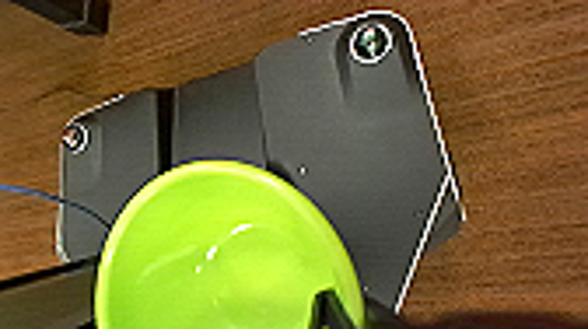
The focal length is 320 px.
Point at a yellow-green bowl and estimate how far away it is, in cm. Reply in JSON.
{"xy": [222, 257], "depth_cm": 17.0}
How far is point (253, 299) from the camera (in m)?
0.16
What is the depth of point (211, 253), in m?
0.17
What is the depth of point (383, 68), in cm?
41.8
